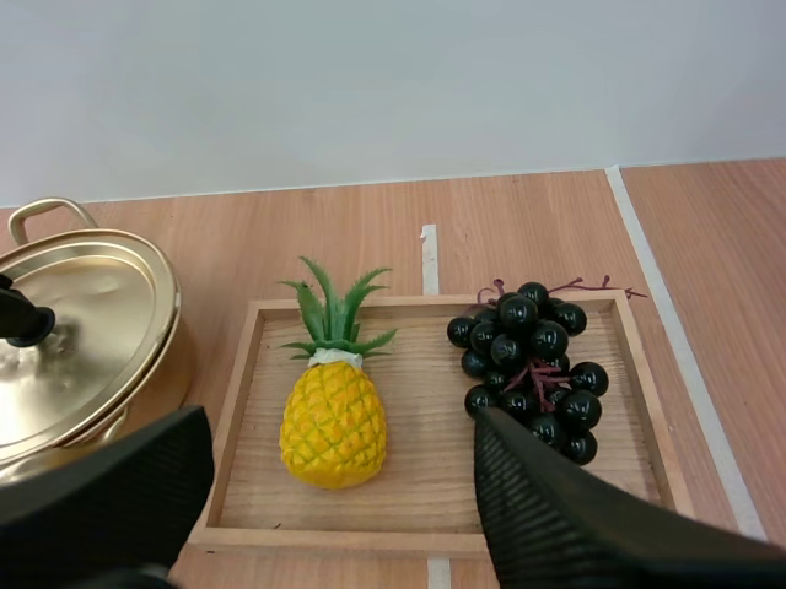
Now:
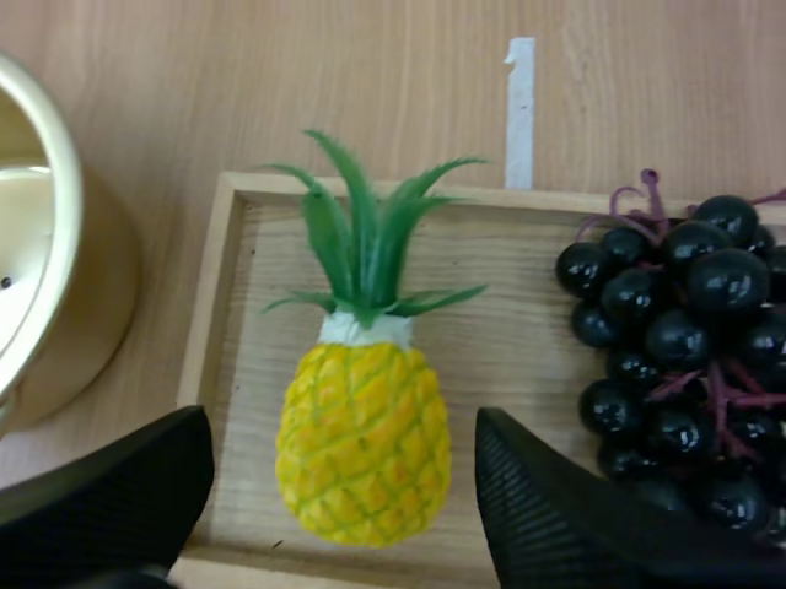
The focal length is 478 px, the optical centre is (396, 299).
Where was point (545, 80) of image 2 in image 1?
[444, 244]
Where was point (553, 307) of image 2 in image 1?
[453, 361]
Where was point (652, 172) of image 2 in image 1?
[500, 280]
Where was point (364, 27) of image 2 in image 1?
[337, 226]
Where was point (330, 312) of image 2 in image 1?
[313, 354]
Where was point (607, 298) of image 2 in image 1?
[472, 340]
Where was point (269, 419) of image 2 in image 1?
[273, 444]
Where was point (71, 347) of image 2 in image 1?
[156, 395]
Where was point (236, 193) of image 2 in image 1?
[259, 311]
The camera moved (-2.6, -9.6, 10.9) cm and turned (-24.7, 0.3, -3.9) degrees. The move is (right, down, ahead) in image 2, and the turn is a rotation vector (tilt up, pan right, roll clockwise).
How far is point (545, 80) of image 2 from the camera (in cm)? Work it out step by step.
Same point in image 1: (444, 244)
Lens distortion: small
Corrected for the turn = (444, 244) rotated by (24.7, -0.3, 3.9) degrees = (461, 13)
Shift in x = 461 − 545 = -84 px
Pixels from centre = 461 − 396 = 65 px
Depth = (focal length × move right − pixels from centre × move ahead) / shift = (478 × (-2.6) − 65 × 10.9) / (-84) = (-1242.8 − 708.5) / (-84) = -1951.3 / (-84) = 23.2 cm
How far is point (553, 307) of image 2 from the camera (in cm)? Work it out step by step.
Same point in image 1: (453, 361)
Lens distortion: small
Corrected for the turn = (453, 361) rotated by (24.7, -0.3, 3.9) degrees = (455, 154)
Shift in y = 154 − 307 = -153 px
Pixels from centre = 154 − 299 = -145 px
Depth = (focal length × move down − pixels from centre × move ahead) / shift = (478 × (-9.6) − (-145) × 10.9) / (-153) = (-4588.8 − (-1580.5)) / (-153) = -3008.3 / (-153) = 19.7 cm
